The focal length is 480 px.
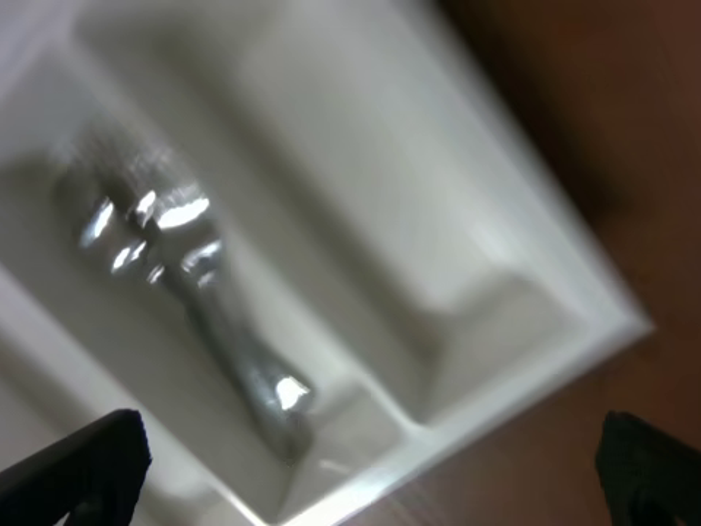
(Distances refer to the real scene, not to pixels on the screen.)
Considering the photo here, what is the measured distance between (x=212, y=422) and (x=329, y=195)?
148 mm

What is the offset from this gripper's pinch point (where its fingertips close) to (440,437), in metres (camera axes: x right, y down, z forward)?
(0.043, 0.055, 0.146)

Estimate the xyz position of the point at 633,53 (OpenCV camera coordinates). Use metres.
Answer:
(0.147, -0.109, 0.238)

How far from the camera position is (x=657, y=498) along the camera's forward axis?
0.07 m

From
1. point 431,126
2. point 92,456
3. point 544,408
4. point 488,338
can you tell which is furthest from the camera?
point 544,408

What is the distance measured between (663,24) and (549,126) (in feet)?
0.24

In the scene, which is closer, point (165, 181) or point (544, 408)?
point (165, 181)

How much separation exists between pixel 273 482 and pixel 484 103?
0.24 meters

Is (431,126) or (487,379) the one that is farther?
(487,379)

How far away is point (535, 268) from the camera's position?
0.23m

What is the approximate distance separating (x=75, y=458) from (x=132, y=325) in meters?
0.21

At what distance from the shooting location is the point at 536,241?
0.701ft

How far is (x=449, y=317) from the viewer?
0.28 m

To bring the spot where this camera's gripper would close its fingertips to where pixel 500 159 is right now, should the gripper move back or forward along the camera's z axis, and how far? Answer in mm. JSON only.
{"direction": "forward", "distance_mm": 107}

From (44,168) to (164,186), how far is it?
66 millimetres

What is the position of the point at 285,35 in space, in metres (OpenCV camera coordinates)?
(-0.033, -0.116, 0.242)

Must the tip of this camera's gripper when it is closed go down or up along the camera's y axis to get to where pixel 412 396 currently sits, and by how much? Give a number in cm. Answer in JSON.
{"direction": "down", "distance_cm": 3.8}

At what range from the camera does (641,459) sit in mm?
78

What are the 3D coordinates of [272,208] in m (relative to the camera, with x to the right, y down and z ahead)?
(-0.043, -0.030, 0.264)

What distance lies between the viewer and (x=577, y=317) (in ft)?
0.73

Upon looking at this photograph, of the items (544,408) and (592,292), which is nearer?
(592,292)

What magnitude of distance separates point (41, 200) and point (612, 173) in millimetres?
315

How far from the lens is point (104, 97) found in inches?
8.59

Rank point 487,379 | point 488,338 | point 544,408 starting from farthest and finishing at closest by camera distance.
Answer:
1. point 544,408
2. point 488,338
3. point 487,379

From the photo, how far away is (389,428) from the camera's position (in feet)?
0.84

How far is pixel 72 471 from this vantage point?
7.4cm

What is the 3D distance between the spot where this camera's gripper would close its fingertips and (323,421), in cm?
21.4
